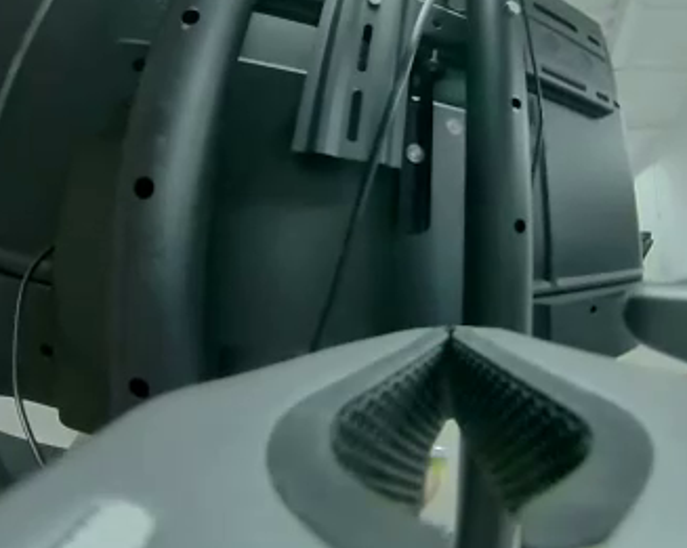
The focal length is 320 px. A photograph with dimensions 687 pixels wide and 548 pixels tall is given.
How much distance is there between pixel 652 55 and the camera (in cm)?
138.5

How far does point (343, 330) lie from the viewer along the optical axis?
0.265 metres

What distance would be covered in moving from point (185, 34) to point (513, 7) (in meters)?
0.236

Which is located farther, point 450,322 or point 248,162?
point 450,322

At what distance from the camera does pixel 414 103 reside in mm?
241

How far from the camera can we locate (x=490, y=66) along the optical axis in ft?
0.580

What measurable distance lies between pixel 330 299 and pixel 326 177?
9.6 cm

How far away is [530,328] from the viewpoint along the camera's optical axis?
202 mm

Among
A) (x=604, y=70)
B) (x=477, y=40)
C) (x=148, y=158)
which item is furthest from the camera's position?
(x=604, y=70)

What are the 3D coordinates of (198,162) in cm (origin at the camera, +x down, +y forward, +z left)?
(-5.2, 15.6, 7.6)

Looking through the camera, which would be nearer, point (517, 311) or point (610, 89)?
point (517, 311)

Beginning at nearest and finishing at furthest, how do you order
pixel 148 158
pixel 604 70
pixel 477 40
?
pixel 148 158
pixel 477 40
pixel 604 70

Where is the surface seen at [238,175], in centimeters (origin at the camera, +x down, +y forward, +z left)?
(-7.0, 23.8, 8.2)

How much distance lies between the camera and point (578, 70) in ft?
0.814

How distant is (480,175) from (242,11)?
7.32 inches

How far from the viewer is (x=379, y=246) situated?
26.5cm

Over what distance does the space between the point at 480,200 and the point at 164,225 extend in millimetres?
183

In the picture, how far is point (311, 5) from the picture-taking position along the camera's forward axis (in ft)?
0.624

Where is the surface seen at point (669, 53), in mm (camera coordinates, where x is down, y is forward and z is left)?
(-1687, 1269, -2662)

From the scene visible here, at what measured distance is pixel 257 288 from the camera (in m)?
0.250

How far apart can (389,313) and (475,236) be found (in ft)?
0.342

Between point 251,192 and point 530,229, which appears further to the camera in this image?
point 251,192

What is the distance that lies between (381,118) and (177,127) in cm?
13.0
